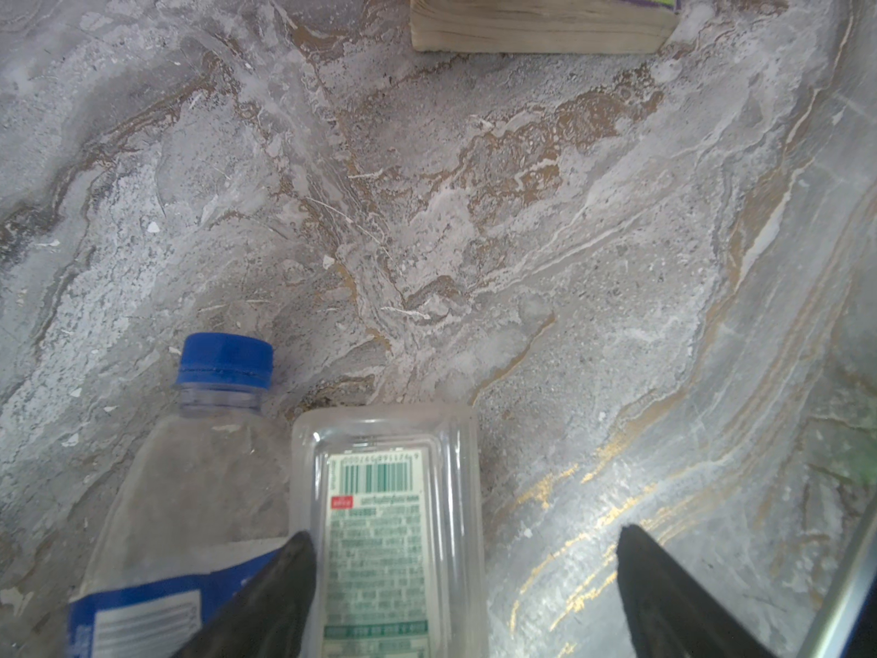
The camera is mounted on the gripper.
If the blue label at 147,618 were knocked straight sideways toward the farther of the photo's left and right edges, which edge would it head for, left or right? Right.
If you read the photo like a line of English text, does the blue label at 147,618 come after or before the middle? Before.
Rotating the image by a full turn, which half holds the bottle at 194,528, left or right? Left.
